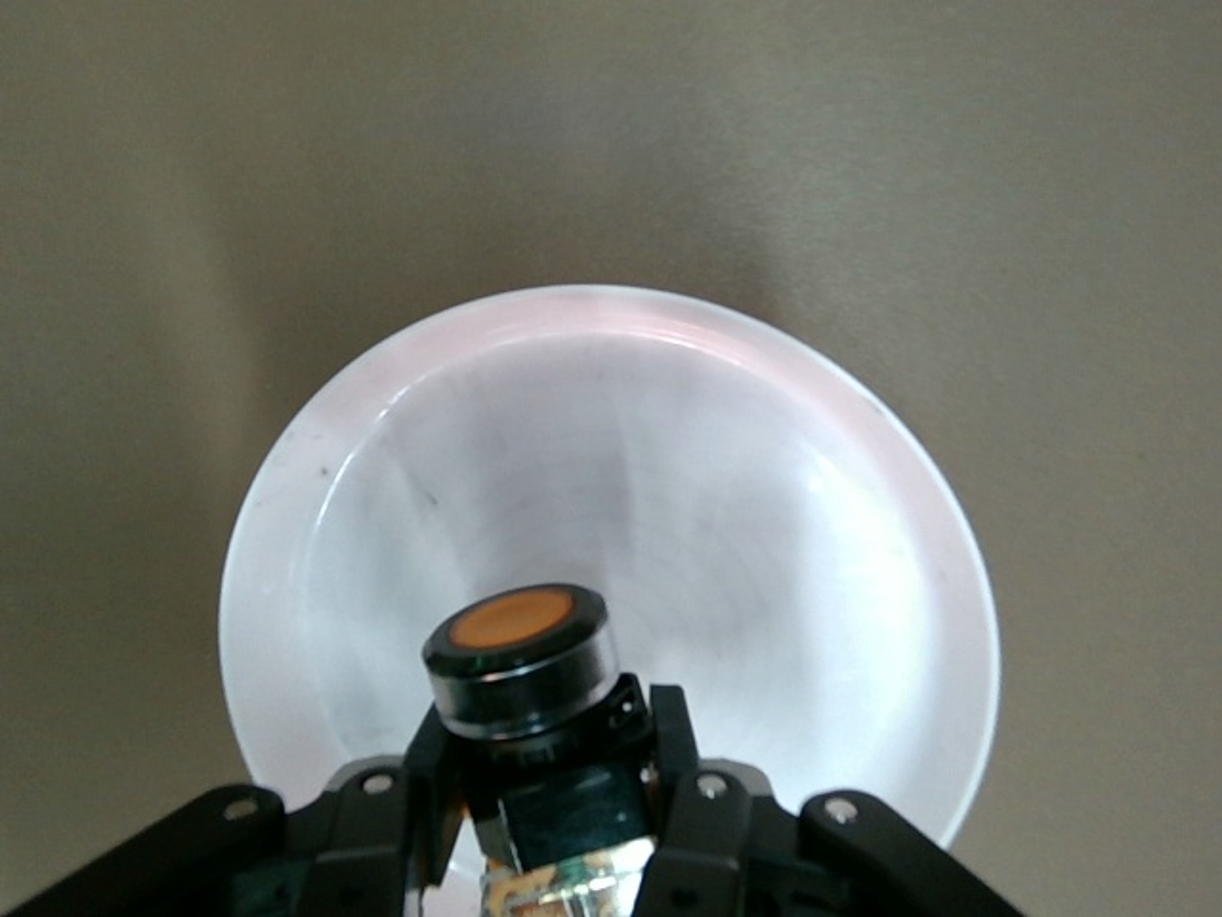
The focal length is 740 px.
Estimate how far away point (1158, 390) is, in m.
0.166
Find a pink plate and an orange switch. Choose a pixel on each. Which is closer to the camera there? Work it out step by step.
Pink plate: pixel (839, 574), depth ≈ 17.6 cm
Orange switch: pixel (522, 658), depth ≈ 12.7 cm
Depths: 12.7 < 17.6
Closer: orange switch
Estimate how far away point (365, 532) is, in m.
0.184
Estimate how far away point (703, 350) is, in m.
0.163
